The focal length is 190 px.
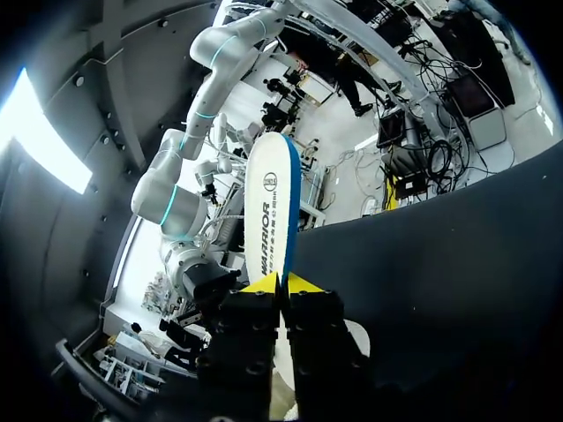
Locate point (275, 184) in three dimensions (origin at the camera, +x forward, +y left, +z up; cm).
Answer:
(11.2, 0.3, 1.6)

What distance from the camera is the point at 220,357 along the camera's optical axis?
50 mm

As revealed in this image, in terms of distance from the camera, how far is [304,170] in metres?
1.866

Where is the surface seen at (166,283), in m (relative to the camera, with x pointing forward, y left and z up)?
(3.453, 2.636, -1.681)

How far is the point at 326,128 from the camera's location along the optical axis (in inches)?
106.37

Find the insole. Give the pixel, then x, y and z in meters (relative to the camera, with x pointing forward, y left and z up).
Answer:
(273, 212), at (0.113, 0.005, -0.001)

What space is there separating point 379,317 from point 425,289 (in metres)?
0.061

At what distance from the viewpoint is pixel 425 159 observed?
2.531ft

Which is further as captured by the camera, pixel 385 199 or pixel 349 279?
pixel 385 199

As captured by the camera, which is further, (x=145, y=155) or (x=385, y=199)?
(x=145, y=155)

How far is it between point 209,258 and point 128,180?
4760mm

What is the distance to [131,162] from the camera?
3.072 m

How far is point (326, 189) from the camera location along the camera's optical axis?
1937 millimetres

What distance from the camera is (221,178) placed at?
3873mm

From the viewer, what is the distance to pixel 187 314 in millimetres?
178

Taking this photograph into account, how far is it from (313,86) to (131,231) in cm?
526.3

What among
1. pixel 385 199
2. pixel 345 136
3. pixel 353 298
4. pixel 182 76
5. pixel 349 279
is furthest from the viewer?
pixel 182 76

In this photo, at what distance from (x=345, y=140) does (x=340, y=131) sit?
13.64 inches
